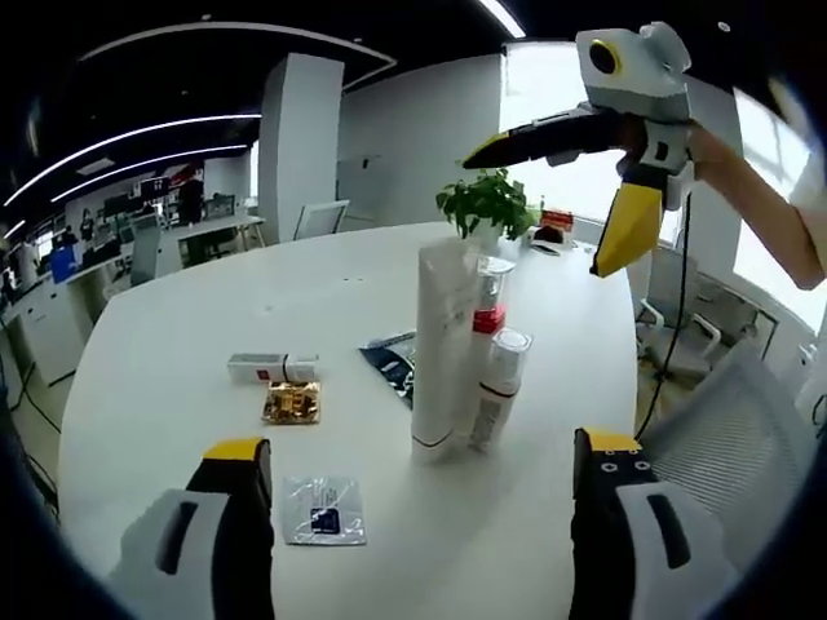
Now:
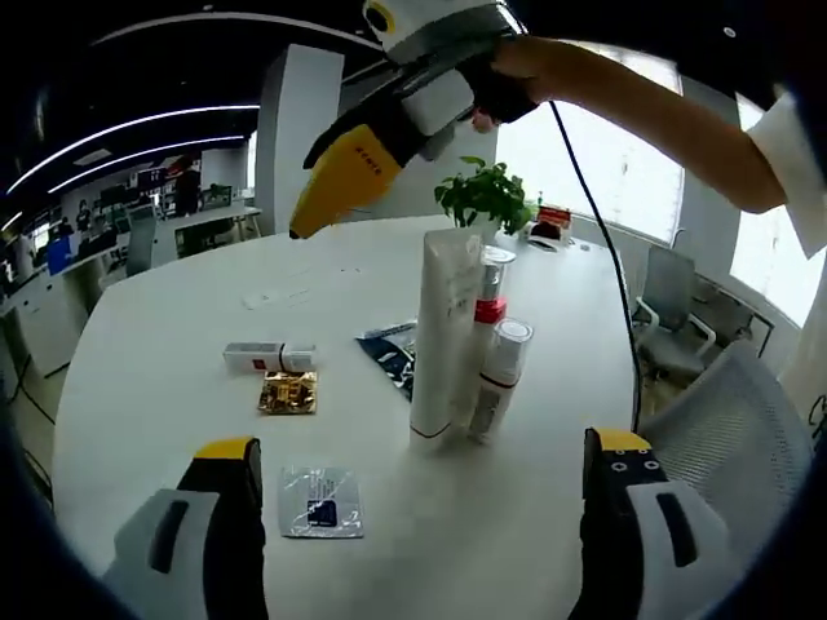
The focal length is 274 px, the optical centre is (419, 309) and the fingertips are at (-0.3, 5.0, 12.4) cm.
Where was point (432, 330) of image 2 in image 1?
[430, 342]
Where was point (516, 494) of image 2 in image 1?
[516, 501]
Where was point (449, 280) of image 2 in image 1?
[444, 294]
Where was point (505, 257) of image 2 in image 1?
[504, 267]
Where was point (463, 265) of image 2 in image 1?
[459, 278]
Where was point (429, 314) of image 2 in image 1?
[427, 327]
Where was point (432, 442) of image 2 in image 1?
[433, 451]
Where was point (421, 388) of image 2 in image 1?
[422, 398]
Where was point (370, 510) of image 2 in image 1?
[372, 518]
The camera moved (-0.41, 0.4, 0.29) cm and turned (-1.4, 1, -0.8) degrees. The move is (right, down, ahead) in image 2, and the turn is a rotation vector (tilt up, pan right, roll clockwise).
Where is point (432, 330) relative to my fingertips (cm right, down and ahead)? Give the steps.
In image 1: (430, 342)
Lens distortion: small
Corrected for the turn = (430, 342) rotated by (1.4, -1, 0.8) degrees = (425, 335)
Shift in x = 425 - 432 = -7 px, too small to triangulate
Estimated depth ~ 15.5 cm
Right of the camera = (x - centre x) * depth / focal length = (432 - 419) * 15.5 / 274 = 0.7 cm
Down from the camera = (y - centre y) * depth / focal length = (330 - 309) * 15.5 / 274 = 1.2 cm
From the fingertips = (right, down, depth) - fingertips = (0.7, 1.2, 15.5) - (-0.3, 5.0, 12.4) = (1.0, -3.8, 3.1) cm
Is that point where the fingertips would close? no
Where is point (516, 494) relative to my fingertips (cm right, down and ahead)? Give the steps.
In image 1: (516, 501)
Lens distortion: too large to triangulate
Estimated depth ~ 18.0 cm
Right of the camera ~ 8.0 cm
Down from the camera ~ 15.4 cm
From the fingertips = (right, down, depth) - fingertips = (8.0, 15.4, 18.0) - (-0.3, 5.0, 12.4) = (8.3, 10.4, 5.6) cm
Is that point where the fingertips would close? no
